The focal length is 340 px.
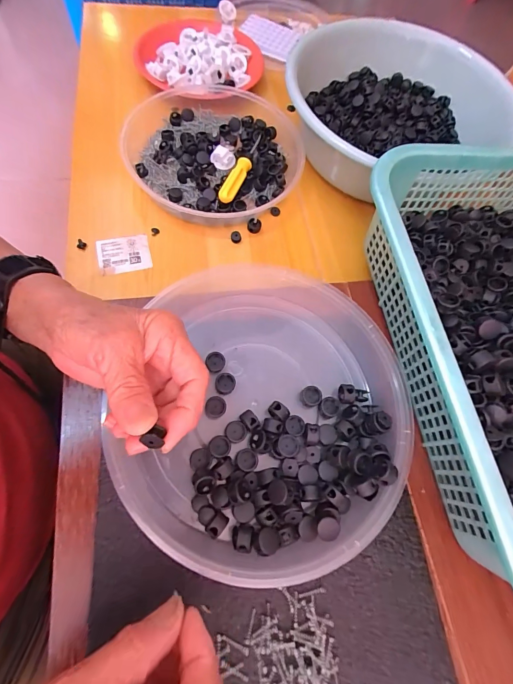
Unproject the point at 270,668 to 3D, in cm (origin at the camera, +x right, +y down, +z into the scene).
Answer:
(0.8, 21.7, 24.7)

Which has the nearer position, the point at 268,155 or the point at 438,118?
the point at 268,155

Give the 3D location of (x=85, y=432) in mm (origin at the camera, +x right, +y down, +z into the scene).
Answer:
(-145, 74, 285)

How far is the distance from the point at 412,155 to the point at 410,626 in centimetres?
38.8

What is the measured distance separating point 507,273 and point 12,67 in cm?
179.8

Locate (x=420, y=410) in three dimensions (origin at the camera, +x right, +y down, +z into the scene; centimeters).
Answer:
(14.3, 5.9, 31.7)

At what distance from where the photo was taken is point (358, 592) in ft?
0.897

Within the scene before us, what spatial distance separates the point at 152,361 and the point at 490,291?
1.072ft

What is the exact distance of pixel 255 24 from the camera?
0.573m

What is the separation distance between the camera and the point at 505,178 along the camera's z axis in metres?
0.371

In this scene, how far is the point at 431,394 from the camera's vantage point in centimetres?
29.2

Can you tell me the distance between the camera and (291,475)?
278 mm

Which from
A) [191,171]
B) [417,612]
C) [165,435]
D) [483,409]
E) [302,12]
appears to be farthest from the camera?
[302,12]

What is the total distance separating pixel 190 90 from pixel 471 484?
1.823 ft

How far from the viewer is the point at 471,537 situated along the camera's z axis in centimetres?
27.2

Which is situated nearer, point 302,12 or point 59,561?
point 59,561

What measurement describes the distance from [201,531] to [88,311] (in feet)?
0.592

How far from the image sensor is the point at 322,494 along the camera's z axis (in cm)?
26.8

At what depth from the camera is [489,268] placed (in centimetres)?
35.0

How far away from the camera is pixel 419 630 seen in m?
0.273

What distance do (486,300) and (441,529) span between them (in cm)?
21.0

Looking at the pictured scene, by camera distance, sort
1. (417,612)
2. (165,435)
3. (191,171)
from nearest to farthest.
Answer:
1. (165,435)
2. (417,612)
3. (191,171)

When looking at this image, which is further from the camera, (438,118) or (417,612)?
(438,118)
